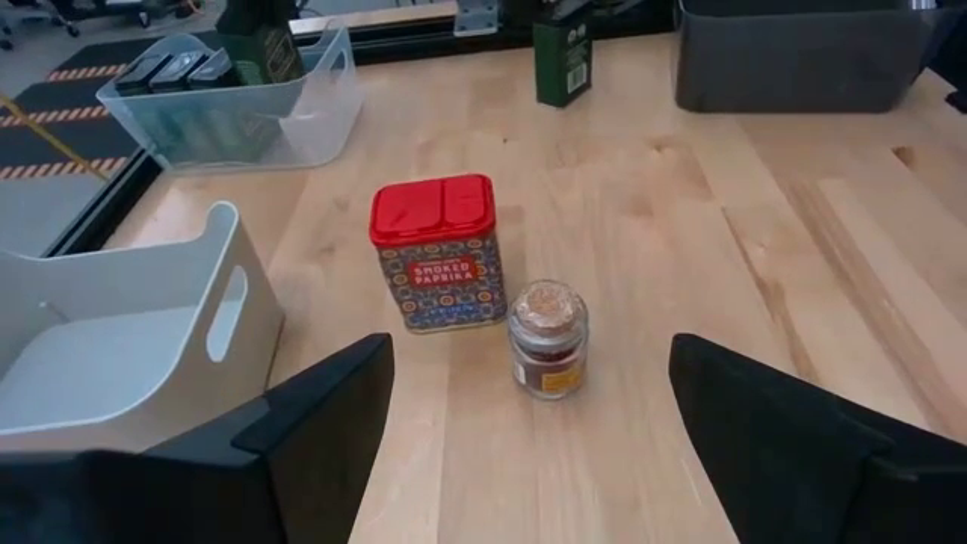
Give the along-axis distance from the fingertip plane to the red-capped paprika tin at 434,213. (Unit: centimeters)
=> Looking down the gripper's axis, the fingertips are behind the red-capped paprika tin at 434,213 by 15.0 cm.
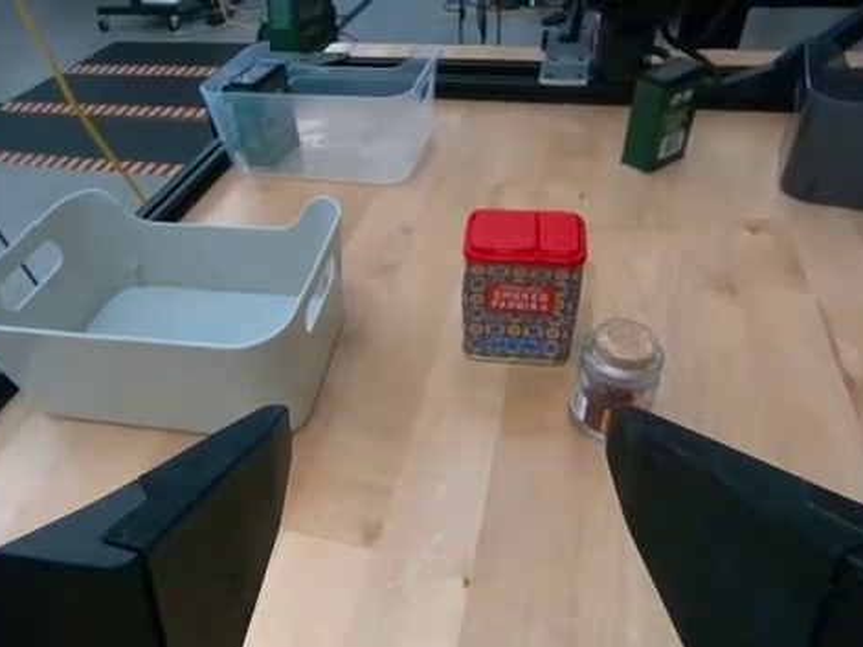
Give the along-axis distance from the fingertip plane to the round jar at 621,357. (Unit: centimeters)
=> Looking down the gripper's axis, the fingertips are behind the round jar at 621,357 by 16.7 cm.
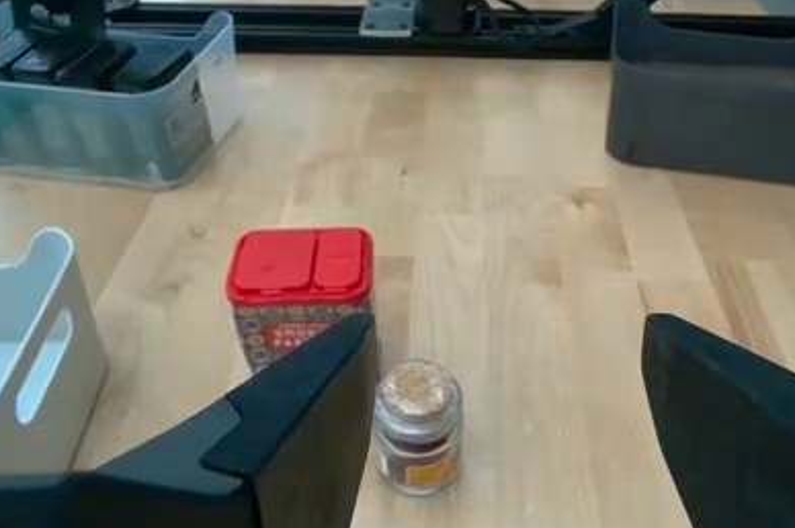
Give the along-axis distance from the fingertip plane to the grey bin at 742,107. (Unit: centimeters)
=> Looking down the gripper's axis, the fingertips are behind the grey bin at 742,107 by 36.9 cm.
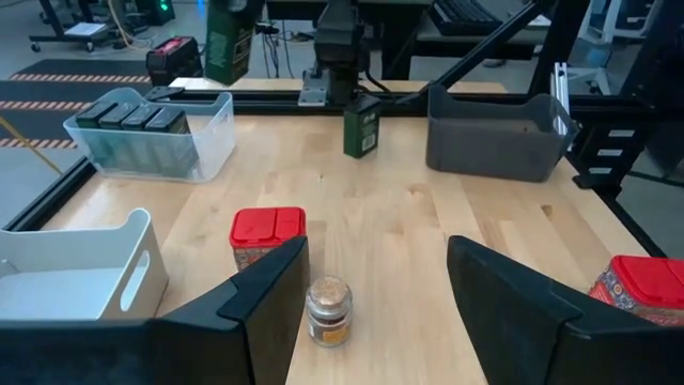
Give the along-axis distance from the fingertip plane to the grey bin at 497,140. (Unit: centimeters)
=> Looking down the gripper's axis, the fingertips are behind the grey bin at 497,140 by 36.8 cm.
